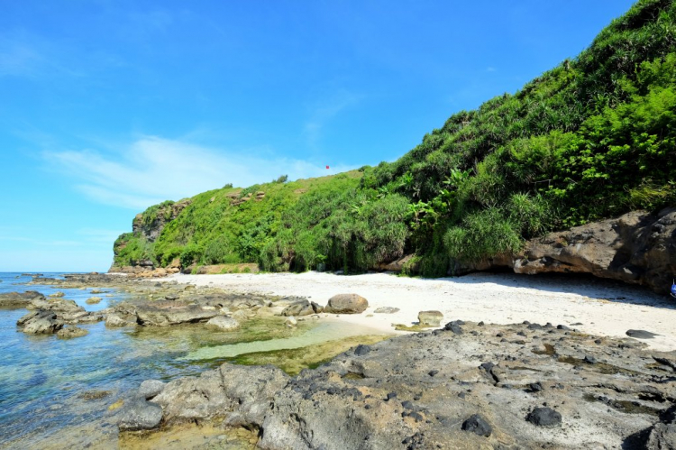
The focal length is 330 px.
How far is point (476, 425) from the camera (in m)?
3.260
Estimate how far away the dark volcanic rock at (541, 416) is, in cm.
339.5
